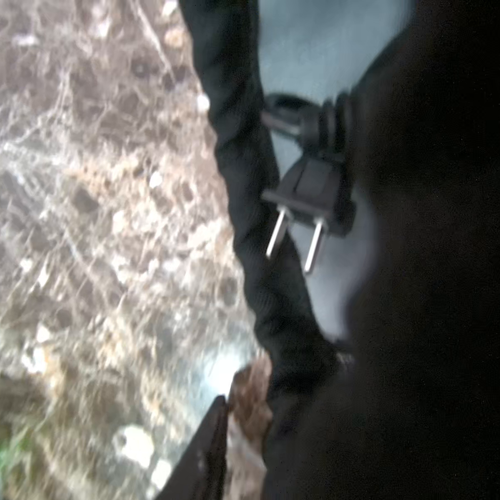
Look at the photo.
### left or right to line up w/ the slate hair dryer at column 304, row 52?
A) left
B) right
B) right

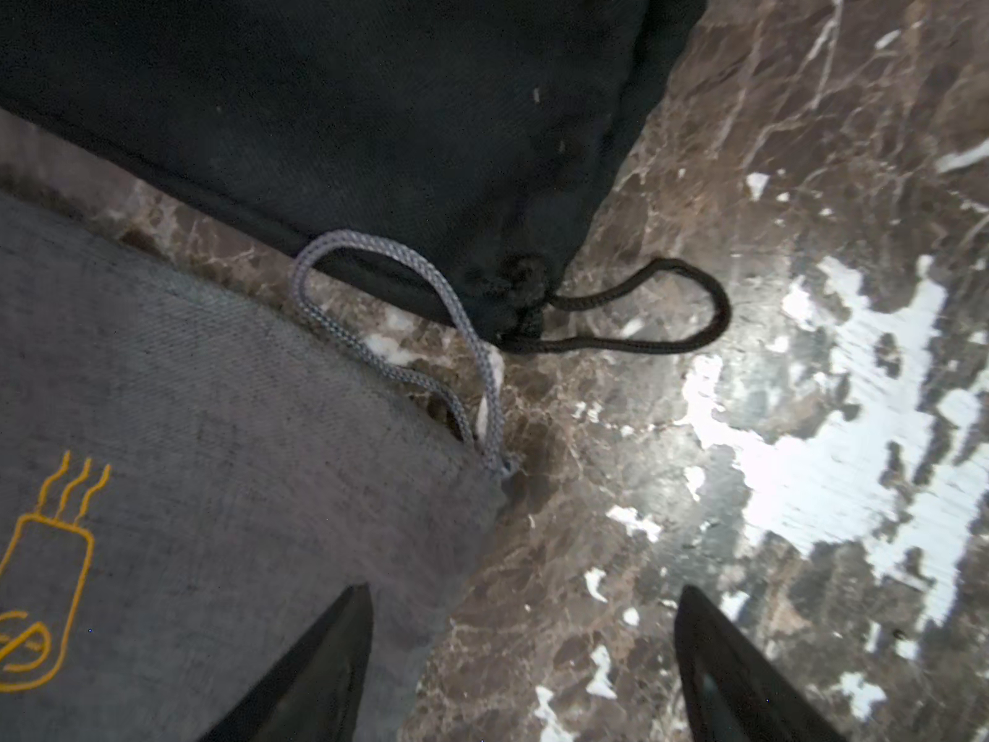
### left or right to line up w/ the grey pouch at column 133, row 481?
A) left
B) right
A) left

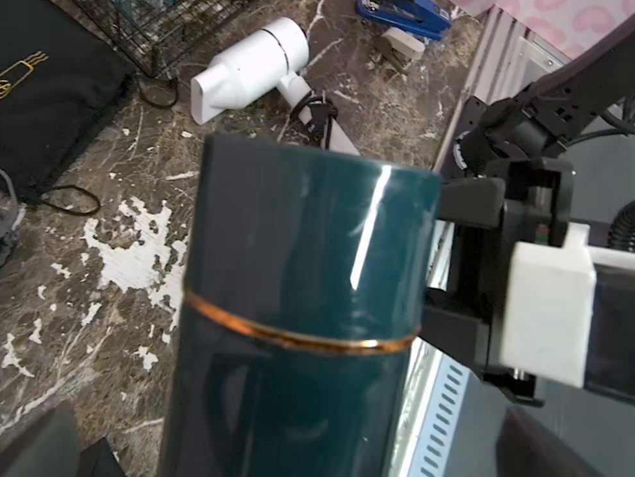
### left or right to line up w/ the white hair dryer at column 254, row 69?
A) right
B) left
B) left

